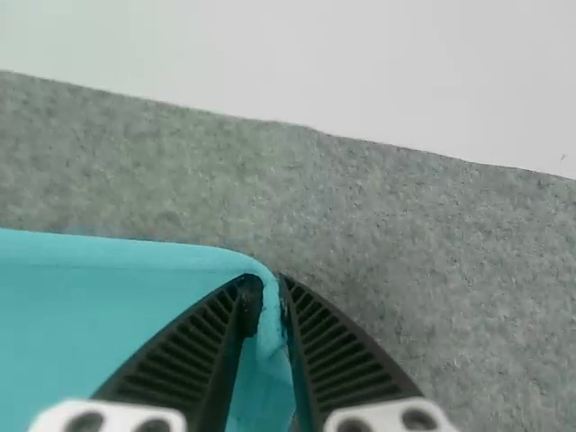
Question: Compute the depth of the point at x=442, y=134 in camera coordinates. (Unit: millimeters) Digits only.
Answer: 318

Question: Which object, the point at x=367, y=388 or the point at x=110, y=201, has more distance to the camera?
Answer: point at x=110, y=201

Question: Guess how far the point at x=54, y=125 is from the lens. (Unit: millimeters) Digits only.
Answer: 258

Question: How far off is the point at x=367, y=388 from the point at x=110, y=201 (millimeters)? Digits only.
Answer: 202

Question: How much distance lies between the point at x=138, y=400 and the point at x=125, y=185, point to point (millimeters)? Digits only.
Answer: 189

Question: For the point at x=225, y=239 and the point at x=138, y=400, which is farther from the camera?
Answer: point at x=225, y=239

Question: how far the point at x=442, y=134 from the point at x=54, y=125
(Unit: millimeters) Digits only.
Answer: 274

Question: Tell me the distance between the camera and the point at x=125, y=185. (Unit: millimeters) Digits only.
Answer: 246

